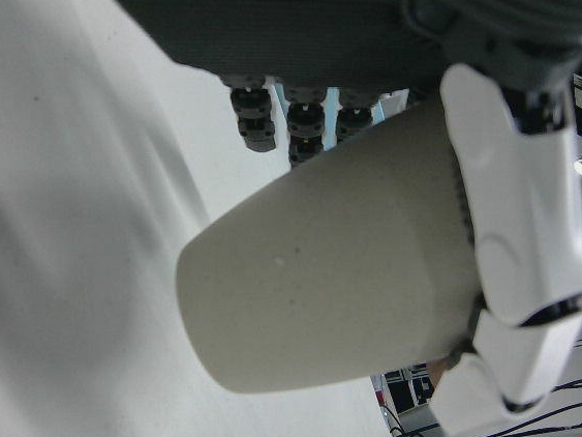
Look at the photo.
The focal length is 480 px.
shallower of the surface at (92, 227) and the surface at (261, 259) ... the surface at (261, 259)
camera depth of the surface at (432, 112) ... 105 millimeters
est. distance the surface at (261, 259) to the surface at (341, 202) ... 26 millimeters
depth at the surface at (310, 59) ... 86 millimeters
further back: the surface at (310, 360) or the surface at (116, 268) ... the surface at (116, 268)
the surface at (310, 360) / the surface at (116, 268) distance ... 106 millimeters
